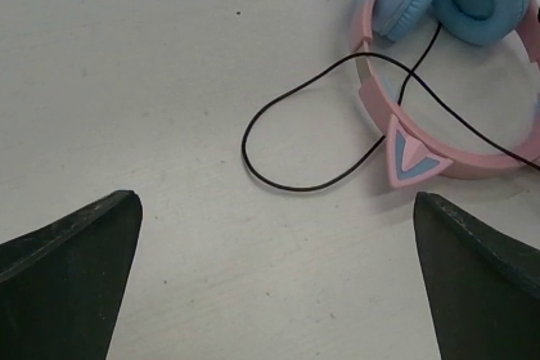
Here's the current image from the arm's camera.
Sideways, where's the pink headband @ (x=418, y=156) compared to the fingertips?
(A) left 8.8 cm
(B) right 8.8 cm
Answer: B
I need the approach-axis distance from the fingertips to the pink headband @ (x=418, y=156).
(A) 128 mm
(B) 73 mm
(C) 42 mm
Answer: A
